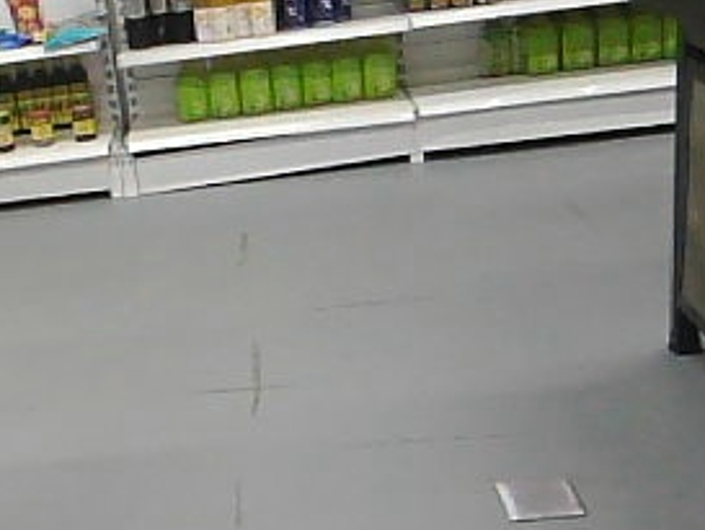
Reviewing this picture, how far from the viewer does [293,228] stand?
11.478 feet

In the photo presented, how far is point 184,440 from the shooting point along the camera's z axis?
7.596 ft

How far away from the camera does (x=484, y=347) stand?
2622 mm

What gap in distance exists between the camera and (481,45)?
424.4cm

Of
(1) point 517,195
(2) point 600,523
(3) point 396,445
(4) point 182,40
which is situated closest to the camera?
(2) point 600,523

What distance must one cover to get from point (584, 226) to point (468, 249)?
0.980 ft

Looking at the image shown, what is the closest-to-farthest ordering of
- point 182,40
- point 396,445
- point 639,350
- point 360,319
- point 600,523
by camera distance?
point 600,523, point 396,445, point 639,350, point 360,319, point 182,40

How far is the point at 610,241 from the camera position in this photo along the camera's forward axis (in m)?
3.164

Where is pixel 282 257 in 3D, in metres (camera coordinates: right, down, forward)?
(-0.178, -0.020, 3.270)

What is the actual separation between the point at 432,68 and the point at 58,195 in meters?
1.279

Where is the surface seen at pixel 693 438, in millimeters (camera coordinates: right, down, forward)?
(550, 287, 2199)

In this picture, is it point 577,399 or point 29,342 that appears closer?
point 577,399

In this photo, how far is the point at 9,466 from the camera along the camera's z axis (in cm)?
226.1

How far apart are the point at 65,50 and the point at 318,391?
6.049 feet

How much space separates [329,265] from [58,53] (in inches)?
49.92

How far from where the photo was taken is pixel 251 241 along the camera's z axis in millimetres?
3409

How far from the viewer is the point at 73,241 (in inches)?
140.06

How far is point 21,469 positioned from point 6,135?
77.33 inches

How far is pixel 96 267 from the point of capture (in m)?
3.316

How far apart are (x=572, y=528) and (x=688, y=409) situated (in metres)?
0.451

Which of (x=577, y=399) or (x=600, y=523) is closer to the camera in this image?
(x=600, y=523)

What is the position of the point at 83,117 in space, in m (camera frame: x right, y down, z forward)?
(-0.853, -0.473, 4.025)

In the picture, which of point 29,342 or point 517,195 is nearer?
point 29,342
